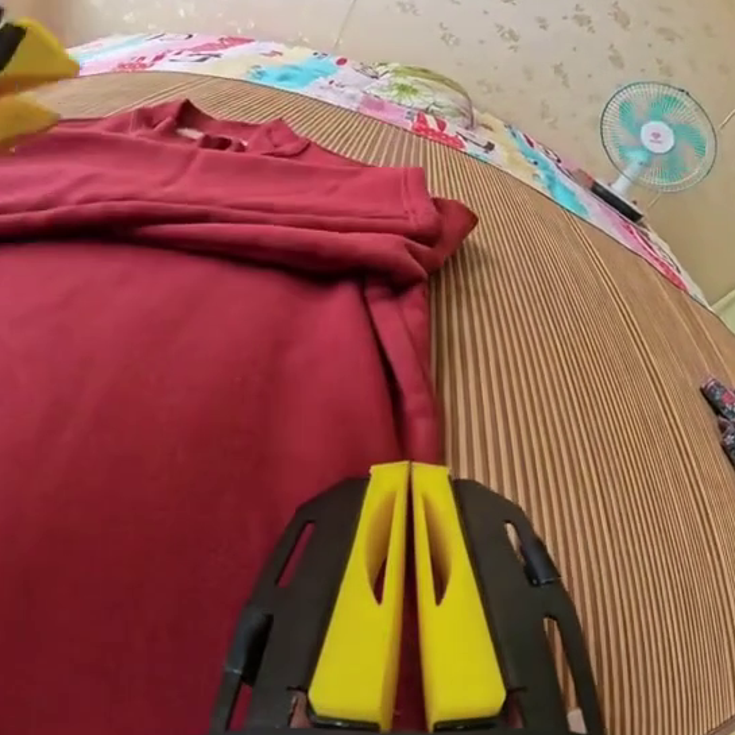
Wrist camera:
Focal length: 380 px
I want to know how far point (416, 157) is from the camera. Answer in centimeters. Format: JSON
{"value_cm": 53.3}
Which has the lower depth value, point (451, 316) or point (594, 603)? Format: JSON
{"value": "point (594, 603)"}
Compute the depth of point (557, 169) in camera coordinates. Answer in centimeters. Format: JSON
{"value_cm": 103.9}
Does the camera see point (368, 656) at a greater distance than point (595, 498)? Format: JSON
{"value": false}
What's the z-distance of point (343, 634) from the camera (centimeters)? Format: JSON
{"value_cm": 5.9}
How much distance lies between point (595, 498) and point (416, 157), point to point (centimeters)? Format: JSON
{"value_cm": 51.8}
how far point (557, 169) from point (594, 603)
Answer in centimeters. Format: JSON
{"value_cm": 125.1}
